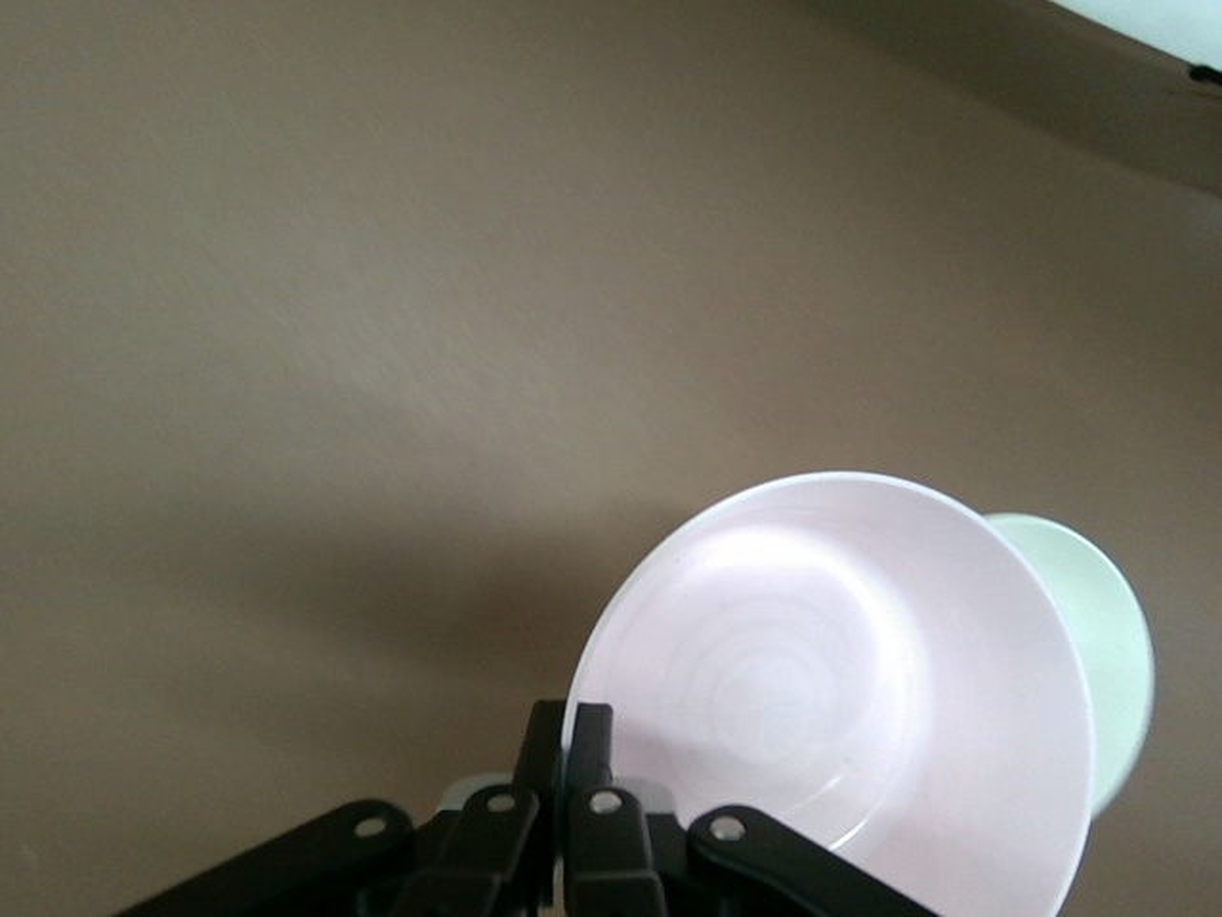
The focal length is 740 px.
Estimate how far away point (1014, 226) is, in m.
0.302
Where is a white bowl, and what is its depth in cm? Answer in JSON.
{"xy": [837, 658], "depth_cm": 18.7}
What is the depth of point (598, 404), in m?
0.271
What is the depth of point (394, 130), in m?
0.256
